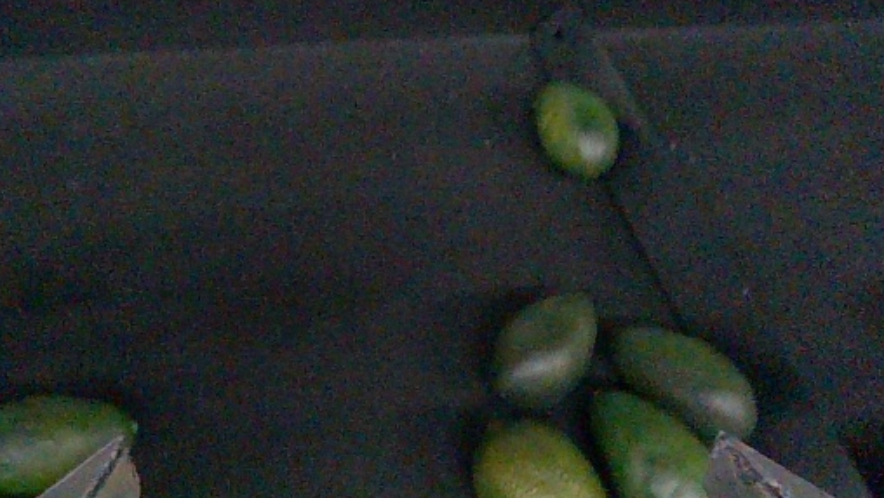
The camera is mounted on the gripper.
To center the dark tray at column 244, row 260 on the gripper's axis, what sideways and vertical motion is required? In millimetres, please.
left: 90 millimetres, down: 170 millimetres
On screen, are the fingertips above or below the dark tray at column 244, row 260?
below
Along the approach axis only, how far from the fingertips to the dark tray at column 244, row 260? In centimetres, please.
40.1 centimetres
